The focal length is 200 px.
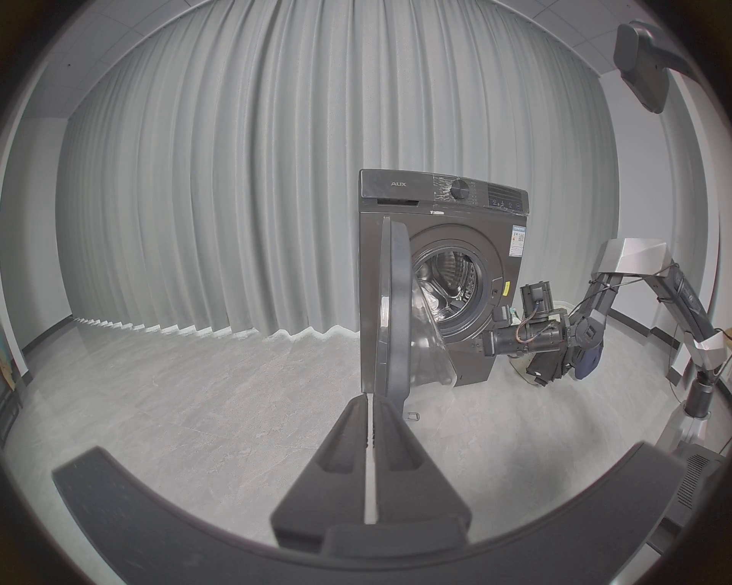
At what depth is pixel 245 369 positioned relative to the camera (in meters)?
0.909

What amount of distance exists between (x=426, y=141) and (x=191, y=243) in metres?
1.527

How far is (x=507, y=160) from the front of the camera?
37.87 inches

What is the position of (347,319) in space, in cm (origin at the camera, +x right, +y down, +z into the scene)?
(-11.7, 17.6, 124.7)

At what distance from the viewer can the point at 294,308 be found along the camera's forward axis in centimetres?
119.4

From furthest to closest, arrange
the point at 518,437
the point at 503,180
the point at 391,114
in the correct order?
the point at 503,180 > the point at 391,114 > the point at 518,437

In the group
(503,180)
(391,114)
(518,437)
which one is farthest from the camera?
(503,180)

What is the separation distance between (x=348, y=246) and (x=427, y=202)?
0.627 m

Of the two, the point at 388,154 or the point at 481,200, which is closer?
the point at 481,200

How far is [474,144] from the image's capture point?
0.942 m

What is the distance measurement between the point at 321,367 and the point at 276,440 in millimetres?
432

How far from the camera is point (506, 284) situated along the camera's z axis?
2.106 ft

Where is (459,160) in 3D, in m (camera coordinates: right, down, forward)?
(0.541, -0.762, 0.952)

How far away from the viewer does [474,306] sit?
27.19 inches

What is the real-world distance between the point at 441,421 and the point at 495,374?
437mm

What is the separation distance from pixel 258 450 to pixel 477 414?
0.839m

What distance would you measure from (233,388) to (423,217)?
1.071m

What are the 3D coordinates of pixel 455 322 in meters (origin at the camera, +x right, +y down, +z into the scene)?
(0.345, 0.118, 0.716)

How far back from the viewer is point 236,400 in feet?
2.339

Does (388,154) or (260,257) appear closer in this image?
(388,154)

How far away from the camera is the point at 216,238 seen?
0.972m

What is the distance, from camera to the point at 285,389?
80.7 cm
